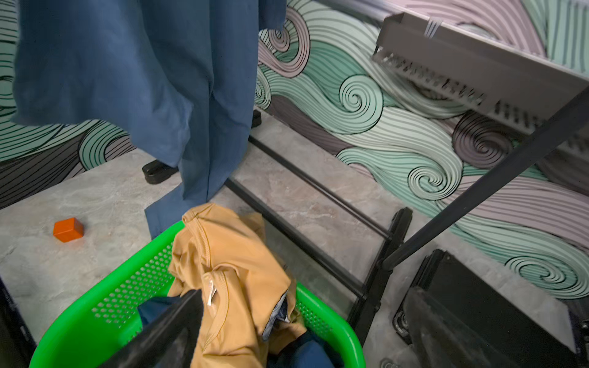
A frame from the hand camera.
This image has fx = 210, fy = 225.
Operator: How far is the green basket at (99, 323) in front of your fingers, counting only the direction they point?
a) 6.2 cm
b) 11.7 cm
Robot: b)
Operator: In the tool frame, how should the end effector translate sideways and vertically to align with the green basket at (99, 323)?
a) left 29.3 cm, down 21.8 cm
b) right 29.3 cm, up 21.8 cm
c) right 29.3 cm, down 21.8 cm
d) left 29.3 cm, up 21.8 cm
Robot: a)
